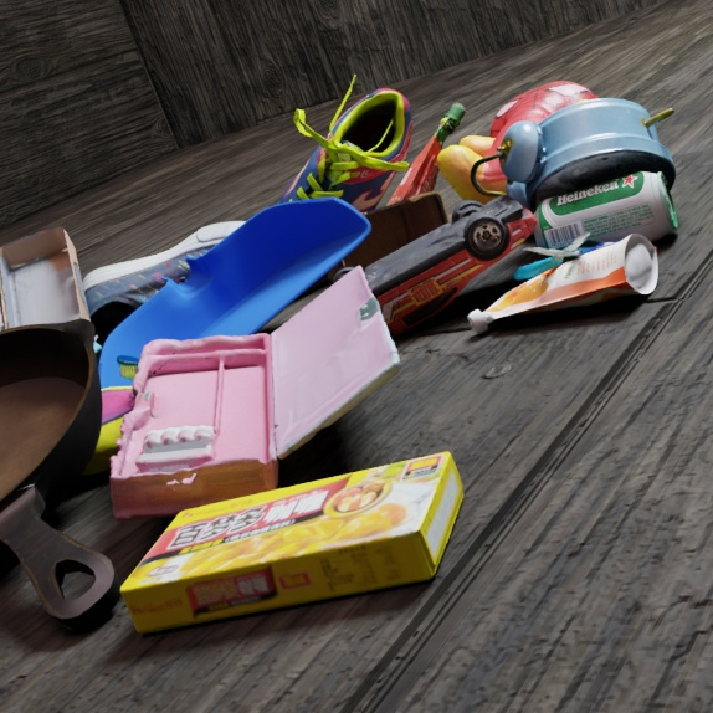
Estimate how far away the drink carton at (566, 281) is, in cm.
77.0
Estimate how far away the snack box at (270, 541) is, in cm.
53.7
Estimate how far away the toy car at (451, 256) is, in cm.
85.8
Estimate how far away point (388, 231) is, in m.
0.974
